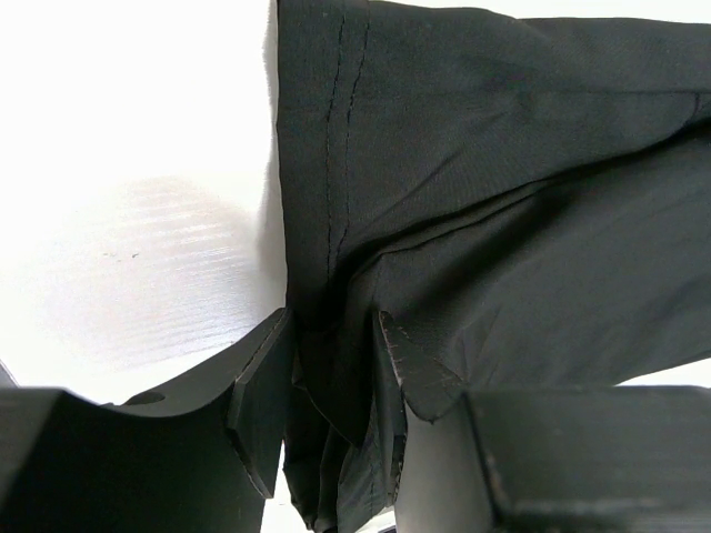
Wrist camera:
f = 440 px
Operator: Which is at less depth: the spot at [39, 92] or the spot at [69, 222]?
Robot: The spot at [39, 92]
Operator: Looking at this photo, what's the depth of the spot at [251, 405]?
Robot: Roughly 9.3 centimetres
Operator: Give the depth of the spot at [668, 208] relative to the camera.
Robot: Roughly 19.3 centimetres
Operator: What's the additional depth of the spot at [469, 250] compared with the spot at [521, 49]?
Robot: Roughly 4.0 centimetres
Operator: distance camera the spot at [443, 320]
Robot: Roughly 17.2 centimetres
